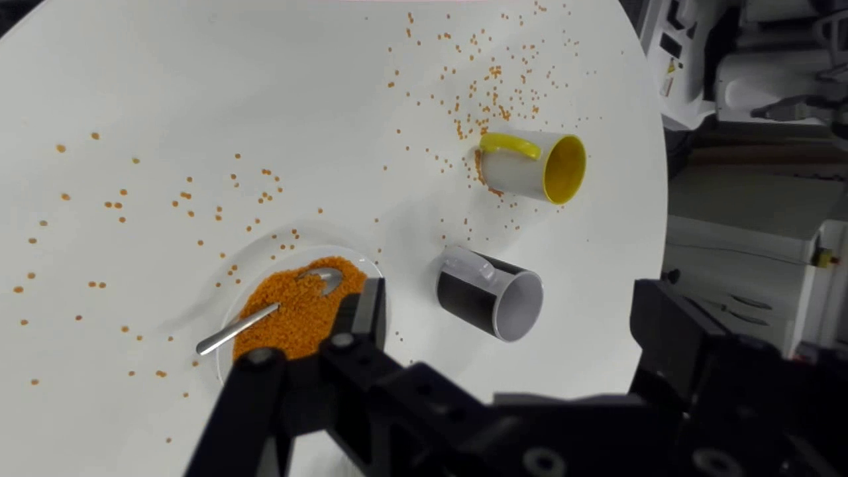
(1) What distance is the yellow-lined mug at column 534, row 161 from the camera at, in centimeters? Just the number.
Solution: 50
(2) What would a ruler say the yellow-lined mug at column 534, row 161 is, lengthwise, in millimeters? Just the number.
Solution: 124
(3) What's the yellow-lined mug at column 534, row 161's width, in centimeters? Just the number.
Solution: 7
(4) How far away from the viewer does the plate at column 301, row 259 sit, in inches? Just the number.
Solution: 17
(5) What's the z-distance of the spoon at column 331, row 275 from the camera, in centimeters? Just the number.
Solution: 45
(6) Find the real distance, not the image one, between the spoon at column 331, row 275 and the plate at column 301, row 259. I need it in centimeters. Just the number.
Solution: 4
